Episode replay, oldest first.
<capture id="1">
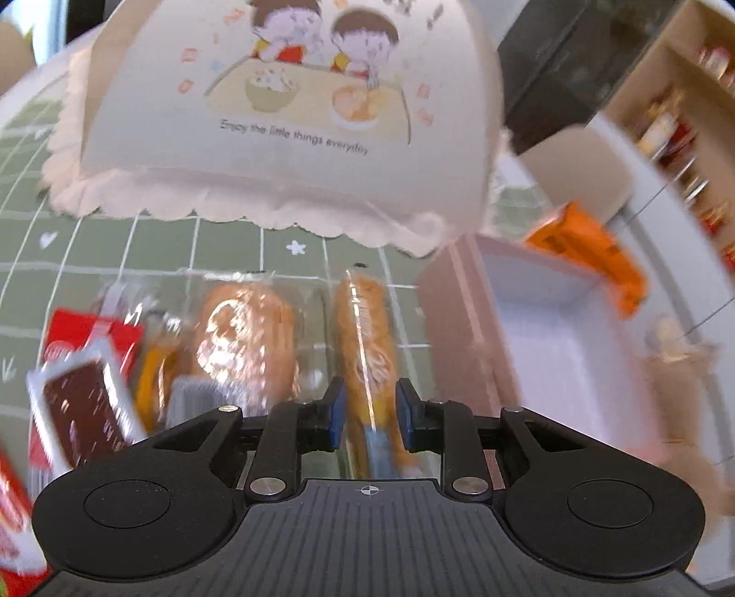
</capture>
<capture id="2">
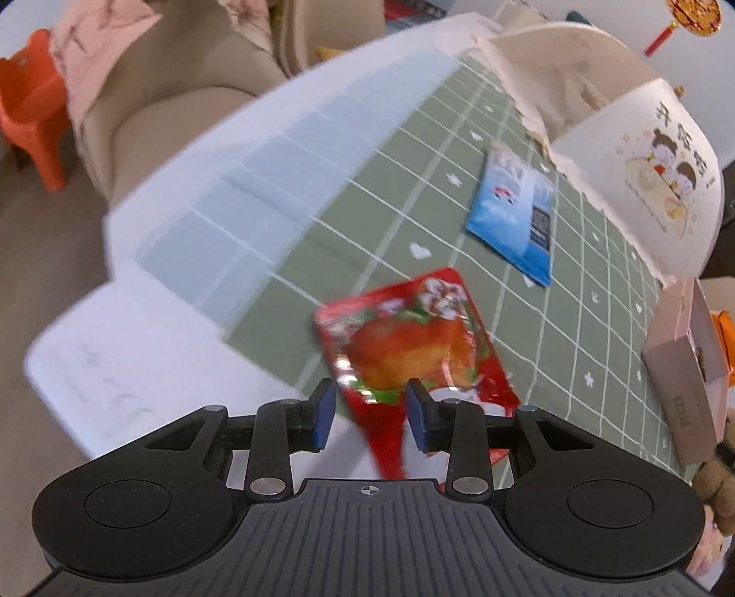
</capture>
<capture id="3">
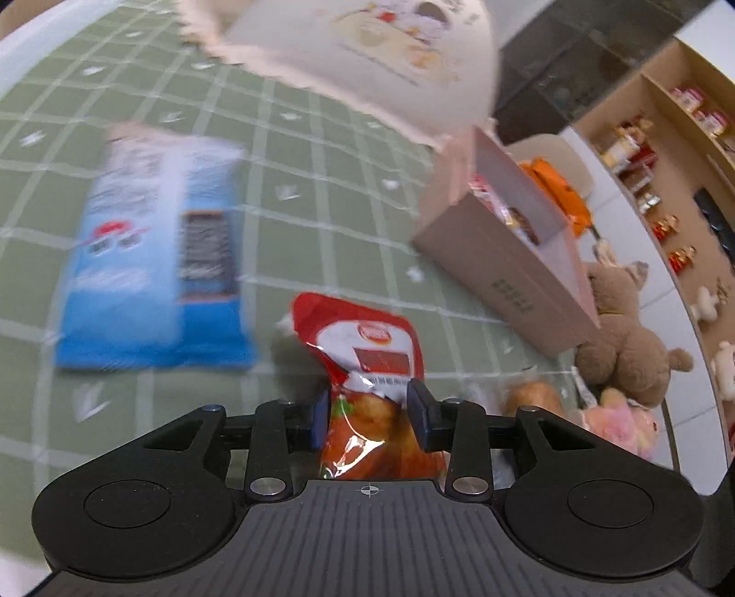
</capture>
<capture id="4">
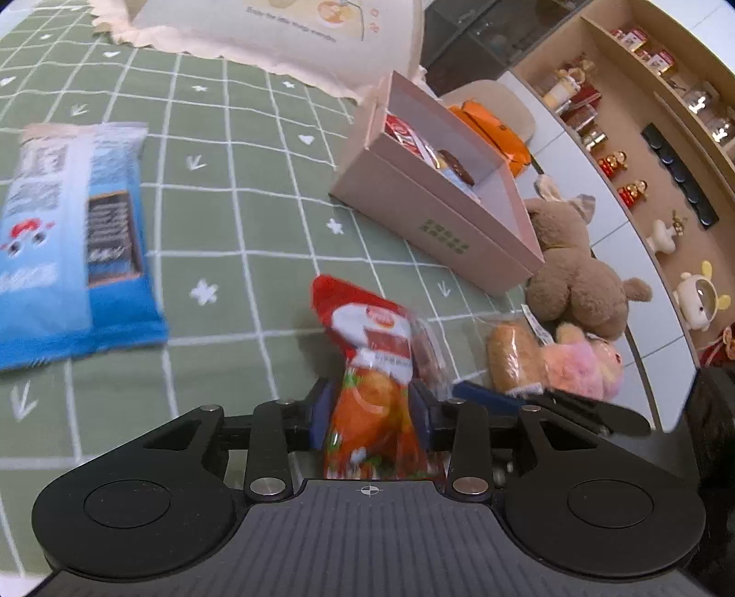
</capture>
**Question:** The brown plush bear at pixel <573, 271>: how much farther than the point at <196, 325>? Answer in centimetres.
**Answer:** 20.2 centimeters

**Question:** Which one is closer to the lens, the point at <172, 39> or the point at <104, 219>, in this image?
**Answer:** the point at <104, 219>

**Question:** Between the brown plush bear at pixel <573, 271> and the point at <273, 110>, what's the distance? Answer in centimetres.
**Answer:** 36.4 centimeters

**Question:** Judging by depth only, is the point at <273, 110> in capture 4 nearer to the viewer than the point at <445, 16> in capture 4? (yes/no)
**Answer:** yes

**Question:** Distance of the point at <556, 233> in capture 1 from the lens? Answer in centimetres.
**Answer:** 31.3 centimeters

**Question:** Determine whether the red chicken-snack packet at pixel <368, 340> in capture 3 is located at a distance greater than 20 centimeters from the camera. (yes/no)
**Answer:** no

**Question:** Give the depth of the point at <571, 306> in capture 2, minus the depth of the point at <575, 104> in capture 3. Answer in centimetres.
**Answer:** -88.5 centimeters

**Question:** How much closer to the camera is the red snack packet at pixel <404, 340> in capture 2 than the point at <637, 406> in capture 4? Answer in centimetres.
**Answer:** 64.1 centimeters

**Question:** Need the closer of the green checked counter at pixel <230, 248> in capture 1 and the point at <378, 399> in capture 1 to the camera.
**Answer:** the point at <378, 399> in capture 1

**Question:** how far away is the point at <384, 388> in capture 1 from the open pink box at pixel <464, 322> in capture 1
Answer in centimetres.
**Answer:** 6.9 centimeters

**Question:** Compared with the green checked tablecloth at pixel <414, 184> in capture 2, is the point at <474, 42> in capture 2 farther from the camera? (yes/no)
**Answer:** yes

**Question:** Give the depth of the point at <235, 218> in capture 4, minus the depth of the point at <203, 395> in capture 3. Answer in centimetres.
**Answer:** 5.9 centimeters

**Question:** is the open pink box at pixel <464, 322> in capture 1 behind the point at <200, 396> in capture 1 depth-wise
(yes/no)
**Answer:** yes

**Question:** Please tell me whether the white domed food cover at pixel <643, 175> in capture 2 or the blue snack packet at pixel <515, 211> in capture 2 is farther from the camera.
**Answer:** the white domed food cover

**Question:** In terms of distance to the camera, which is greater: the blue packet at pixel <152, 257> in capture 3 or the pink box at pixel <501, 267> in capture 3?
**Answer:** the pink box

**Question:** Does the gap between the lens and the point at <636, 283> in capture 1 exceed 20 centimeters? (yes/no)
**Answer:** yes

